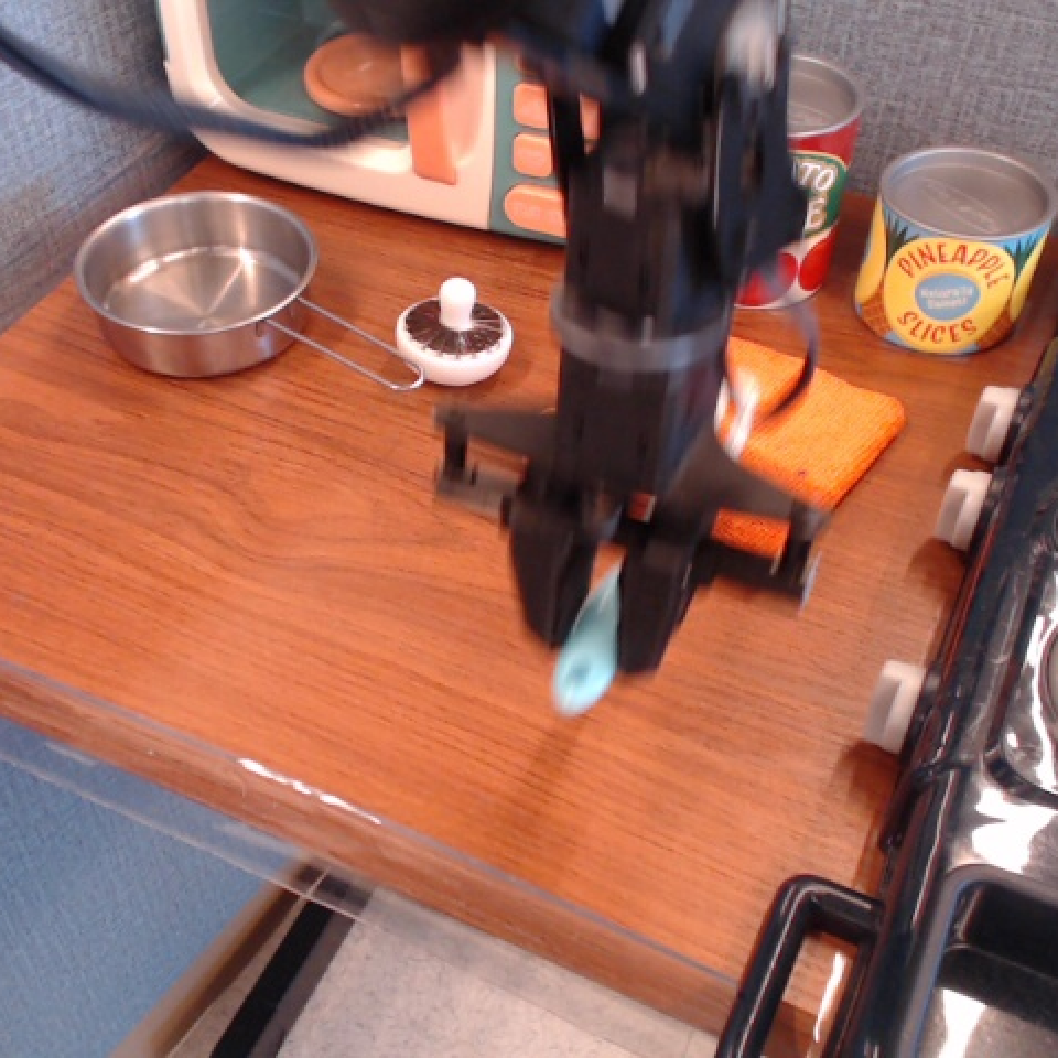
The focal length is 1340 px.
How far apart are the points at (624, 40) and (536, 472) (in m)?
0.139
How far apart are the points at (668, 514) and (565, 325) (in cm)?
7.0
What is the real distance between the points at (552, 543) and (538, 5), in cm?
17.2
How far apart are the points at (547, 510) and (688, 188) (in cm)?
9.7
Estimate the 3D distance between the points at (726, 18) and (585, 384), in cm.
9.4
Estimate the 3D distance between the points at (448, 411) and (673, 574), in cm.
7.3
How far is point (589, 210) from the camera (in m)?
0.288
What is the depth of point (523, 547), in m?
0.353
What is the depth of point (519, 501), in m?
0.349
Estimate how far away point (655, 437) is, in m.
0.315
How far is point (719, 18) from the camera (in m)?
0.242
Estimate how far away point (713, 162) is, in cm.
26.0
